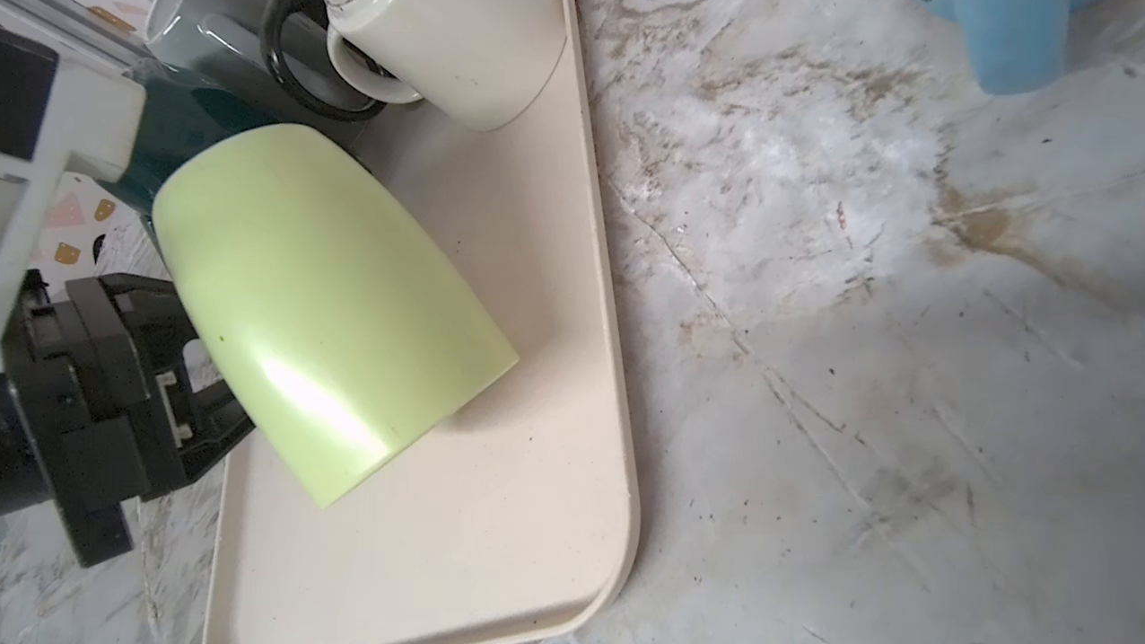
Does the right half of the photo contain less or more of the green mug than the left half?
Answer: less
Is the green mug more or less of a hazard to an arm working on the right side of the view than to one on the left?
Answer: less
